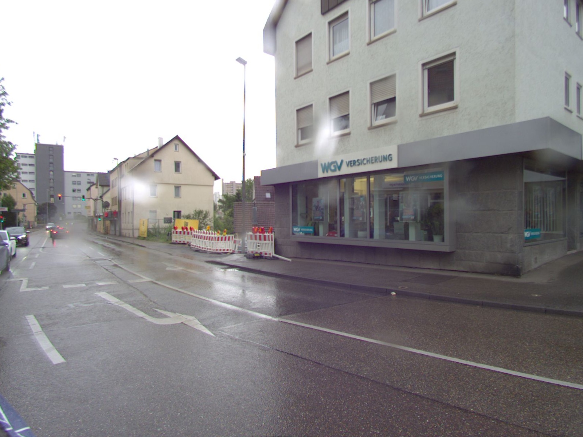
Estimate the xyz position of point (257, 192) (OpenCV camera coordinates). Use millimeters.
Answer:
(-5194, -3870, 54507)

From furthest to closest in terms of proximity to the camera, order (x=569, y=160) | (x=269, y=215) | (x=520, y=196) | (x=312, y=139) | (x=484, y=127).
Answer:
1. (x=269, y=215)
2. (x=312, y=139)
3. (x=569, y=160)
4. (x=484, y=127)
5. (x=520, y=196)

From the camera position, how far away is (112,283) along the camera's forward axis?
976 centimetres

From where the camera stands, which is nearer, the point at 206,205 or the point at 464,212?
the point at 464,212

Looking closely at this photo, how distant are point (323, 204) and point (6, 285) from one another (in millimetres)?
10089

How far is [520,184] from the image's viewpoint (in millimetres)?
8889

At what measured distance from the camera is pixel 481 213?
31.3ft

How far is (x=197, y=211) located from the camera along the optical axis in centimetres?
4415

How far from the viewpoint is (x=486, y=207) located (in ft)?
31.0

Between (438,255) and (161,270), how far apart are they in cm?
3662

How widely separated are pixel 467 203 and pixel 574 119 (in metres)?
5.92

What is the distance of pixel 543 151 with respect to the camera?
859 cm

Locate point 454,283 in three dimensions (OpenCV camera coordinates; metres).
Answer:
(4.45, 1.73, 10.10)

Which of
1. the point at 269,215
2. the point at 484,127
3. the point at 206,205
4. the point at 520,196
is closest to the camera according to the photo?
the point at 520,196

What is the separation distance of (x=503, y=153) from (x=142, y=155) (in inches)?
1905

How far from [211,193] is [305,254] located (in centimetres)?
3245

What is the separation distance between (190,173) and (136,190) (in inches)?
257

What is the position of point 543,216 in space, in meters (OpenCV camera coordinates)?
(8.96, -0.09, 13.25)

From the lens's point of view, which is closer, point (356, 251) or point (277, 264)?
point (356, 251)

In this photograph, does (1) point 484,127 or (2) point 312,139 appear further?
(2) point 312,139

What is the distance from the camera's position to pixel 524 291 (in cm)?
753

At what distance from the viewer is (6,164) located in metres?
26.1

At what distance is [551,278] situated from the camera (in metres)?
8.60
